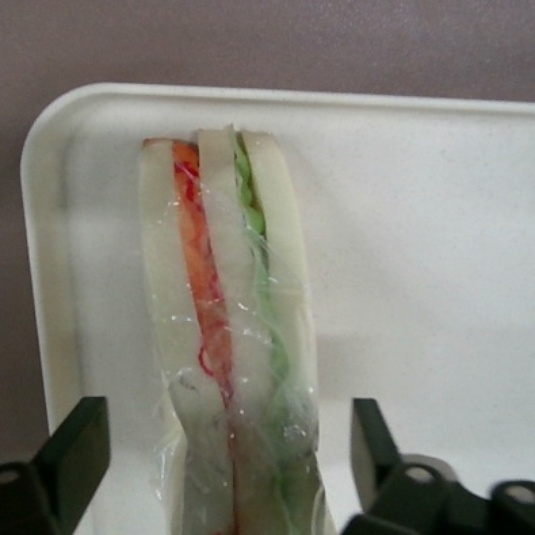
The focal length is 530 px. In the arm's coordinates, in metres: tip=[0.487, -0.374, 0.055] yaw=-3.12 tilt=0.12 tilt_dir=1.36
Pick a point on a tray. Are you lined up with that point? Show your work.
Tray: at (485, 267)
Spot straight below the gripper: (232, 414)
Gap right in the picture: about 0.095 m
Gap up in the picture: about 0.030 m
Picture right, in the arm's axes = (cos(yaw), sin(yaw)) = (cos(-3.12), sin(-3.12)) = (-1.000, -0.022)
Picture up, in the arm's axes = (-sin(yaw), cos(yaw)) = (0.022, -1.000)
Move = gap right * picture right + gap up * picture up = 0.095 * (-1.000, -0.022) + 0.030 * (0.022, -1.000) = (-0.094, -0.032) m
Goal = tip + move = (0.487, -0.374) + (-0.094, -0.032) = (0.393, -0.406) m
Distance to move = sqrt((-0.094)^2 + (-0.032)^2) = 0.099 m
Lined up (within 0.02 m)? 0.099 >= 0.02, so no
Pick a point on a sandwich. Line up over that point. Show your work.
Sandwich: at (230, 348)
Spot straight below the gripper: (232, 414)
Gap right in the picture: about 0.003 m
Gap up in the picture: about 0.034 m
Picture right, in the arm's axes = (cos(yaw), sin(yaw)) = (cos(-3.12), sin(-3.12)) = (-1.000, -0.022)
Picture up, in the arm's axes = (-sin(yaw), cos(yaw)) = (0.022, -1.000)
Move = gap right * picture right + gap up * picture up = 0.003 * (-1.000, -0.022) + 0.034 * (0.022, -1.000) = (-0.002, -0.034) m
Goal = tip + move = (0.487, -0.374) + (-0.002, -0.034) = (0.485, -0.408) m
Distance to move = sqrt((-0.002)^2 + (-0.034)^2) = 0.034 m
Lined up before the move (within 0.02 m)? 0.034 >= 0.02, so no
